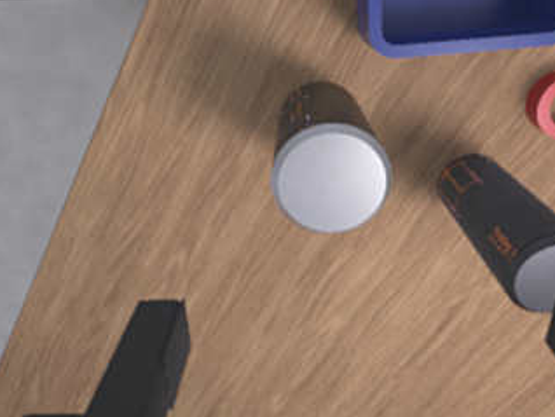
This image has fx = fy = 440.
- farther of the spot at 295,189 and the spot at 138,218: the spot at 138,218
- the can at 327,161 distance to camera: 23 cm
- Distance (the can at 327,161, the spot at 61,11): 89 cm
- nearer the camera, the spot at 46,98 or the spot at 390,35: the spot at 390,35
